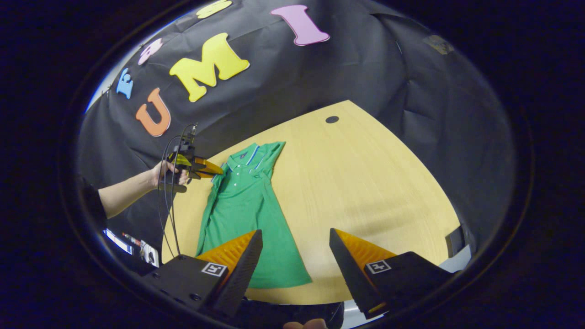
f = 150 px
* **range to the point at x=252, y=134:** 712 mm
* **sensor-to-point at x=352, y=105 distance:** 555 mm
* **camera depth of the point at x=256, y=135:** 706 mm
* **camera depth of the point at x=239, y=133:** 697 mm
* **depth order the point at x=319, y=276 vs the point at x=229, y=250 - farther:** The point at x=319, y=276
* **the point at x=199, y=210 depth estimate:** 462 mm
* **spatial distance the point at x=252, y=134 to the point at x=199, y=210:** 483 mm
